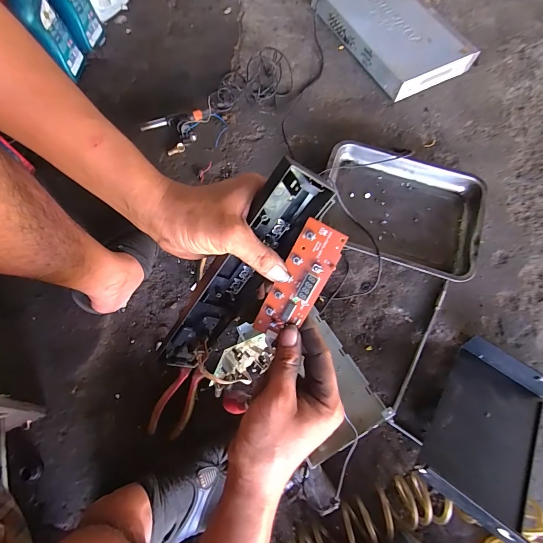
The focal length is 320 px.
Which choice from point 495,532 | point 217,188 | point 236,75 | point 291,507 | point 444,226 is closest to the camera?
point 217,188

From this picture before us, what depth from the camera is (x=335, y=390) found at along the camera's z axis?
0.28m

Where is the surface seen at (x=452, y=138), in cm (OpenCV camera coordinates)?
(45.7, -33.6, 80.2)

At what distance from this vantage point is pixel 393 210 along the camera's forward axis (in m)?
0.73

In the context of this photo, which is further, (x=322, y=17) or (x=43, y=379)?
(x=322, y=17)

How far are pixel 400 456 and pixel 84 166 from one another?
637 mm

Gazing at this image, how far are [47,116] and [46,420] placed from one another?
547mm

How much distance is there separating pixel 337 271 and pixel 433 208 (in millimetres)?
273

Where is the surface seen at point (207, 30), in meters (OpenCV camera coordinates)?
(-0.180, -0.681, 0.898)

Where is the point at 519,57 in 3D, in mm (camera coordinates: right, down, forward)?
(700, -605, 898)

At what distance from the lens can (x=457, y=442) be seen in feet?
1.69

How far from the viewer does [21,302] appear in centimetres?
67.1

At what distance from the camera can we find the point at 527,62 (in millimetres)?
893

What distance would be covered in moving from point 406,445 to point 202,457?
14.07 inches

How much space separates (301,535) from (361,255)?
1.686ft

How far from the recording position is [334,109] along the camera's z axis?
829mm

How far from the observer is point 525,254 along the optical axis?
695 millimetres

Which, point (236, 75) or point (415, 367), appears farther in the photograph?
point (236, 75)

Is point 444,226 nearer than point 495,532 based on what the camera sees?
No

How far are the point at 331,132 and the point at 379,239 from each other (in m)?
0.31

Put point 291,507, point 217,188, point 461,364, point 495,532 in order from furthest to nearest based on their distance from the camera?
1. point 461,364
2. point 291,507
3. point 495,532
4. point 217,188

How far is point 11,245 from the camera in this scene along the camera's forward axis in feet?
0.99

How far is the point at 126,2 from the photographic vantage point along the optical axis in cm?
96.6
